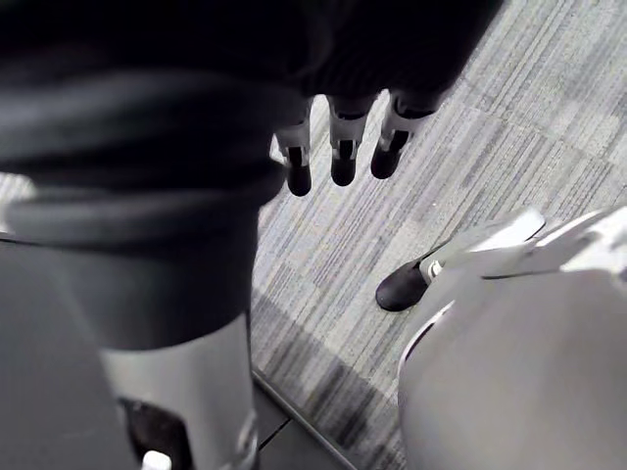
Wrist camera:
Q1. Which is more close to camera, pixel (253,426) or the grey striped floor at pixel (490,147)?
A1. Pixel (253,426).

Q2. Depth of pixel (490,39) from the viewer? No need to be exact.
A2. Roughly 570 mm.

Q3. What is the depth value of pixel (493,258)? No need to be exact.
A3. Roughly 186 mm.

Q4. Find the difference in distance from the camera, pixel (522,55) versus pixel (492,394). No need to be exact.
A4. Roughly 453 mm.

